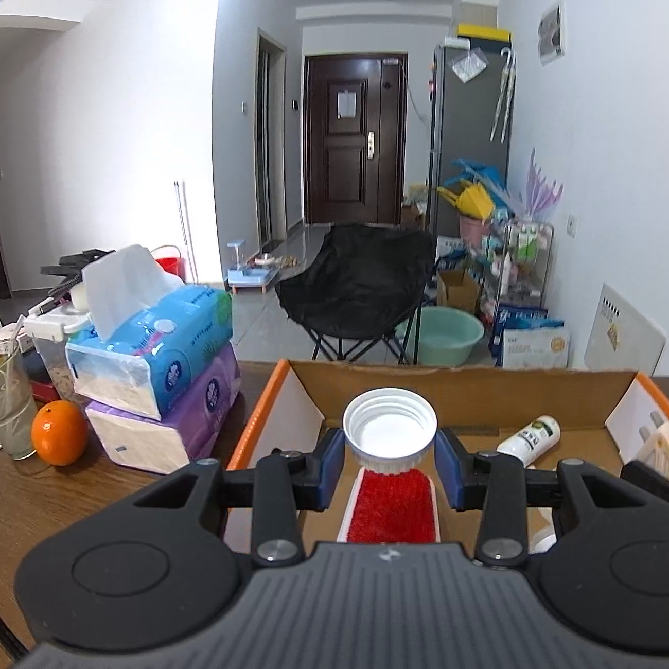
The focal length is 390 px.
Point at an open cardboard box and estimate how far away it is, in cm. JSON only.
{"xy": [460, 383], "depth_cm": 31.7}
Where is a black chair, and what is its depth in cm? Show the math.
Location: (360, 288)
Opposite edges: (275, 287), (423, 297)
Apparent size = √((423 − 275)² + (297 − 287)²) = 148 px
Actual size ≈ 55.4 cm
Depth = focal length × actual size / apparent size = 390 × 55.4 / 148 = 146.0 cm
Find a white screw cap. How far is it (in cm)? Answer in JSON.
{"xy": [389, 429], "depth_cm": 15.7}
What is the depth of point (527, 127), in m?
2.023
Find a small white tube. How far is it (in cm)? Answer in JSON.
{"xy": [530, 441], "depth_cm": 29.0}
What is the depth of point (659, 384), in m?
0.412
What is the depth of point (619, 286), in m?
1.149
